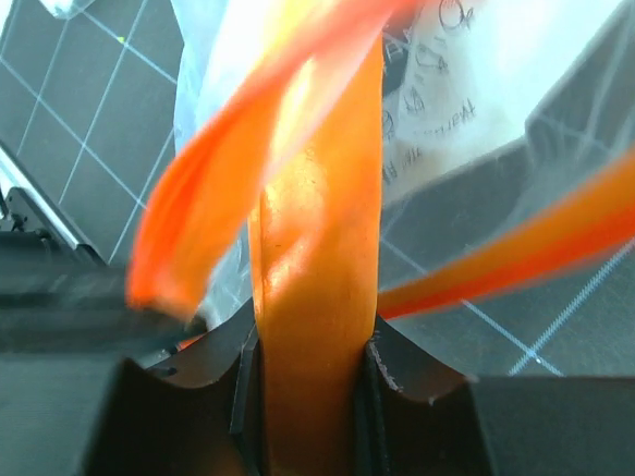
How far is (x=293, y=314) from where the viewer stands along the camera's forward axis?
3.51 inches

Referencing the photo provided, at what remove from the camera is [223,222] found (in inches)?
3.30

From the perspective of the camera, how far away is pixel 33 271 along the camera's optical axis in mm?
78

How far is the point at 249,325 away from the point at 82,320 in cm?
3.6

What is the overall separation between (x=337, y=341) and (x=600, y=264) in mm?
190

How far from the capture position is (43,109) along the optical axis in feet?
1.523

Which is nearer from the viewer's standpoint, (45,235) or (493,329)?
(493,329)

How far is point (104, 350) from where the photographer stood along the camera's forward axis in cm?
8.3

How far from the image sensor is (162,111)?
37.4cm

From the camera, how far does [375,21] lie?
86mm

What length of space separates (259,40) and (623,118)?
0.211 metres

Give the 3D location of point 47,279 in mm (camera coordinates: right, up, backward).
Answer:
(-50, -8, -79)

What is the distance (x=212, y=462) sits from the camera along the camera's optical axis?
2.40 inches

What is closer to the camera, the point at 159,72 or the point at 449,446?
the point at 449,446

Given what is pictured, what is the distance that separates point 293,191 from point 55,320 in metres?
0.051

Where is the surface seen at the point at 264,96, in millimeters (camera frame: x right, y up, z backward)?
(-10, 27, -82)

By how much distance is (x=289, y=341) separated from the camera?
9.0cm

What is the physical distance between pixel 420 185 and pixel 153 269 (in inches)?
8.07

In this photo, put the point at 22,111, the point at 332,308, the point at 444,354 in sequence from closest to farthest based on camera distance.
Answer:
the point at 332,308 → the point at 444,354 → the point at 22,111

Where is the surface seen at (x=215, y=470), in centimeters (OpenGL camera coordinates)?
(-1.5, -3.5, -6.3)

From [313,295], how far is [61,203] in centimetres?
45.1

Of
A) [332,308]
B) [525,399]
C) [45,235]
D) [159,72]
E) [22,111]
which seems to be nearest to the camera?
[525,399]

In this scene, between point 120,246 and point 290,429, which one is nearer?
point 290,429
